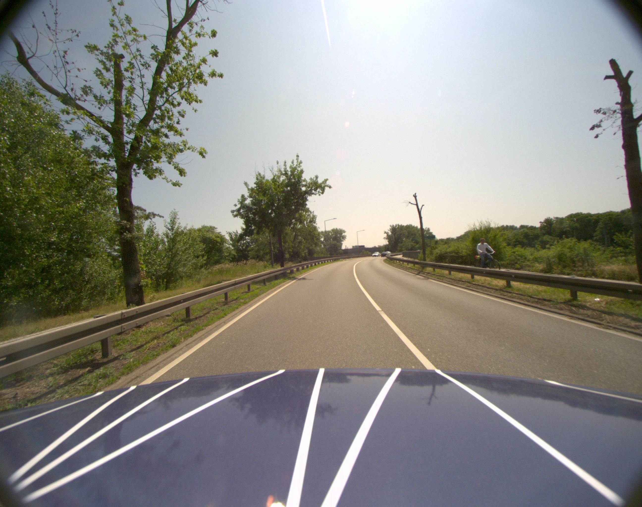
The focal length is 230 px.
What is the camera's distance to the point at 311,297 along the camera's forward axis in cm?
873

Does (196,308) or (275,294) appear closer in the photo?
(196,308)

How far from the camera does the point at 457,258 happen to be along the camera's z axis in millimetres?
17422

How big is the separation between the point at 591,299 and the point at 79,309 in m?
14.5

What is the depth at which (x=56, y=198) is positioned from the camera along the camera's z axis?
694 centimetres

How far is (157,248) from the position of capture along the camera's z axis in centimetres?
1204

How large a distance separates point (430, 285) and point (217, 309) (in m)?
9.03

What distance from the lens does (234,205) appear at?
15031 mm

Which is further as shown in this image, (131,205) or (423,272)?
(131,205)

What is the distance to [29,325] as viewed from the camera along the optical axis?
254 inches

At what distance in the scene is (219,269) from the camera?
20542mm

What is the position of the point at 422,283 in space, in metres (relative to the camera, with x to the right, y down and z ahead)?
(4.95, 1.37, 11.19)

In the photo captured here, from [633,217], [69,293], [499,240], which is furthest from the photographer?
[499,240]

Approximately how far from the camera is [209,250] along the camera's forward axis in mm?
25227

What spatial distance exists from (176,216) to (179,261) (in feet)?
9.33

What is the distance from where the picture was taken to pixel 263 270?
68.9 ft

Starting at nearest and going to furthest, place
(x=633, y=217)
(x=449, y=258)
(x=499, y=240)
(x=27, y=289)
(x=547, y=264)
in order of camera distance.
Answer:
(x=633, y=217) < (x=27, y=289) < (x=547, y=264) < (x=499, y=240) < (x=449, y=258)

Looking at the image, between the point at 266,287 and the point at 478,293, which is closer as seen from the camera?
the point at 478,293

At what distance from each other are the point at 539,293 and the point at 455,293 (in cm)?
228

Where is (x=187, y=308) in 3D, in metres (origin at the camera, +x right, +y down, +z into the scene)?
(-2.98, 1.16, 4.99)

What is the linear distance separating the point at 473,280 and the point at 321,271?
12.3 m

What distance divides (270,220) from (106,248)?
8.45 metres

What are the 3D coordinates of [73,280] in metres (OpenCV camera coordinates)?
(-8.26, 0.82, 7.50)
